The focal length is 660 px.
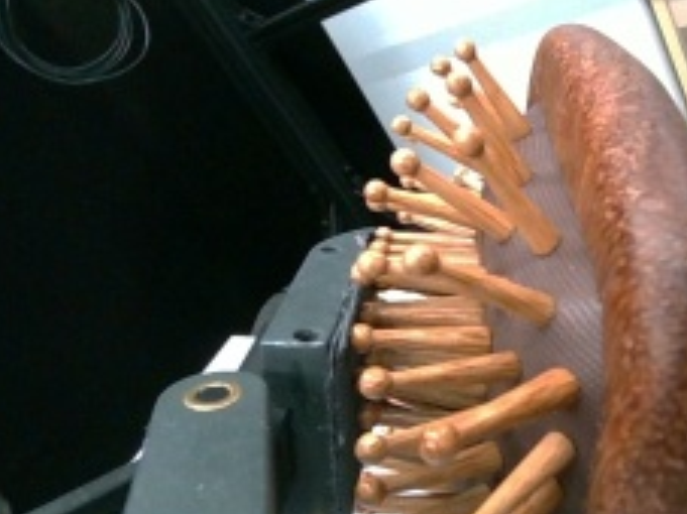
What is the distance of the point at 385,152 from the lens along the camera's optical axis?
1490mm

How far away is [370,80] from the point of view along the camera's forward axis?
5.530 ft

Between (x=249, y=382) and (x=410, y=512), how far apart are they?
29 millimetres

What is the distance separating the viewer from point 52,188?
4.340 feet

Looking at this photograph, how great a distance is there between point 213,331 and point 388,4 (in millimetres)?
839

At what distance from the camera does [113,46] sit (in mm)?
1373

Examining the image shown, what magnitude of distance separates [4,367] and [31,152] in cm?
38.9

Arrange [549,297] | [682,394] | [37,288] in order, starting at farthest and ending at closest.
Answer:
[37,288] > [549,297] > [682,394]

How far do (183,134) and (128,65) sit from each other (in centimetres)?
16.9

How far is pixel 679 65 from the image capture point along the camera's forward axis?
1.219 m

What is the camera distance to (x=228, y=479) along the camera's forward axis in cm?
6.4

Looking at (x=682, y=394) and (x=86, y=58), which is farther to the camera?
(x=86, y=58)

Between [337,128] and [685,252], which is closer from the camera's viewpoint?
[685,252]

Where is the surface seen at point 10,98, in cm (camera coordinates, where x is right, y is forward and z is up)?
(-58.6, 128.1, 28.7)

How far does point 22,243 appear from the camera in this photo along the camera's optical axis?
1293 mm

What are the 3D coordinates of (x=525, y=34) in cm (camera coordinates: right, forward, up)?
(38.8, 135.1, 47.6)

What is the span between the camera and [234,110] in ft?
5.011

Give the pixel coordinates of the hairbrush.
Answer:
(637,318)
